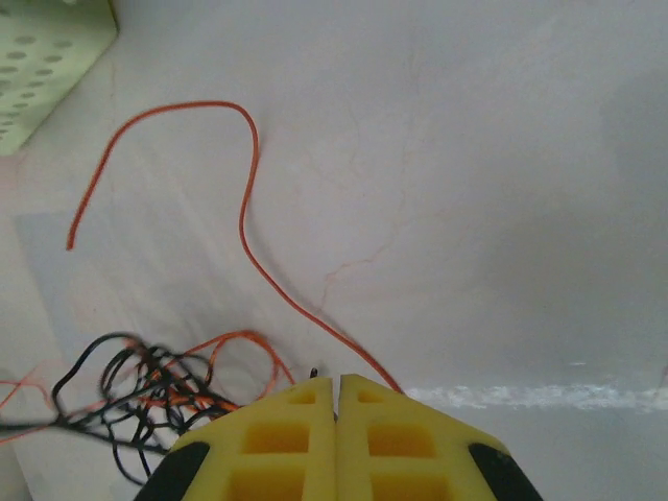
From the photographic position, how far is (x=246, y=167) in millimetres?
170

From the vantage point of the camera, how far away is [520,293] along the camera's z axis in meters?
0.116

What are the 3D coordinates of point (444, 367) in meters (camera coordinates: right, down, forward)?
(0.037, 0.039, 0.137)

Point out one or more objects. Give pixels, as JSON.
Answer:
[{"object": "orange-red cable", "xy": [243, 209]}]

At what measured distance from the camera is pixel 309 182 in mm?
152

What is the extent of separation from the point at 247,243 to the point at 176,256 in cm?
5.9

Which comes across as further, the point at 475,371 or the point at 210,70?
the point at 210,70

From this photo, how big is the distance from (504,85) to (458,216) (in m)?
0.037

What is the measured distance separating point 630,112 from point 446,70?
0.151 feet

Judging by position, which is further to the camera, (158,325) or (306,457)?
(158,325)

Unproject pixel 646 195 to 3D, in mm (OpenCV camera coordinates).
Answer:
(73, -13, 94)

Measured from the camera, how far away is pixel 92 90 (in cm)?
23.0

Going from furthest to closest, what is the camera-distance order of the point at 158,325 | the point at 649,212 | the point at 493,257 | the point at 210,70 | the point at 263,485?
1. the point at 158,325
2. the point at 210,70
3. the point at 493,257
4. the point at 649,212
5. the point at 263,485

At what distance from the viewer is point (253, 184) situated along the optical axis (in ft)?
0.560

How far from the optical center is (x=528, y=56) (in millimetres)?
101

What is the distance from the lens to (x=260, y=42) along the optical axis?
5.93 inches

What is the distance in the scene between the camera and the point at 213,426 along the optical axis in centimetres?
6.9

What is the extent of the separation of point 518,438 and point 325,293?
0.081m
